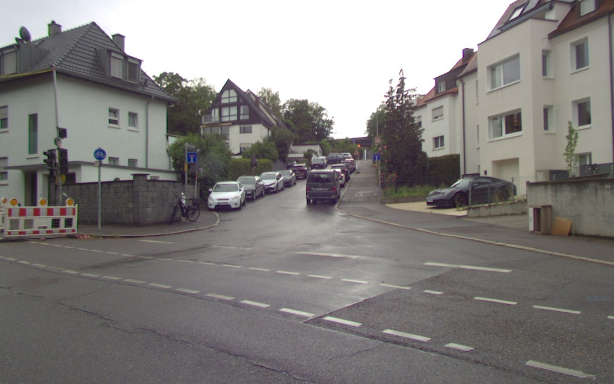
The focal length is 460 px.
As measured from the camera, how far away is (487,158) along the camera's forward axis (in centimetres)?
2862

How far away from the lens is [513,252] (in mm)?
9658

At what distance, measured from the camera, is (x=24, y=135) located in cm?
2516

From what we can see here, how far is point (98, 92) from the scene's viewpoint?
86.1ft

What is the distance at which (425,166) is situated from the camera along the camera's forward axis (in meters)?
31.4

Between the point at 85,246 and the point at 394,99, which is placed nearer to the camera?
the point at 85,246

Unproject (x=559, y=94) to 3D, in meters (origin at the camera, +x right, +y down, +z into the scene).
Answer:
(13.75, -5.14, 25.24)

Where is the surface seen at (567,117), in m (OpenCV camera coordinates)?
(13.89, -3.85, 24.76)

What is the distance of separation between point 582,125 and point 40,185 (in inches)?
1122

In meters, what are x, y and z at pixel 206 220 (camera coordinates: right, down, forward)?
(-4.59, 1.23, 20.84)

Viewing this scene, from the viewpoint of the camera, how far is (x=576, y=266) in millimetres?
7967

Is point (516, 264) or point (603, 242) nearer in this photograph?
point (516, 264)

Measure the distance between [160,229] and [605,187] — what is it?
13864mm

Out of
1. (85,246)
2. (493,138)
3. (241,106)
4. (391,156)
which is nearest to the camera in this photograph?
(85,246)

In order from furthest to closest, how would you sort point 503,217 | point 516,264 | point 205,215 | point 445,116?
point 445,116
point 205,215
point 503,217
point 516,264

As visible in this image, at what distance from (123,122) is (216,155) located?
6.01m

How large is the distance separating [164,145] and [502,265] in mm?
26461

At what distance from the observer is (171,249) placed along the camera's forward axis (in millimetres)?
11958

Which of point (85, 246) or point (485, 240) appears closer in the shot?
point (485, 240)

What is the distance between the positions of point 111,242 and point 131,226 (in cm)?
353

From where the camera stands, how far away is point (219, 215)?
2345 cm

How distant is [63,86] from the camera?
958 inches

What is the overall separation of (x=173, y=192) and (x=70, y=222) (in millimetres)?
3984
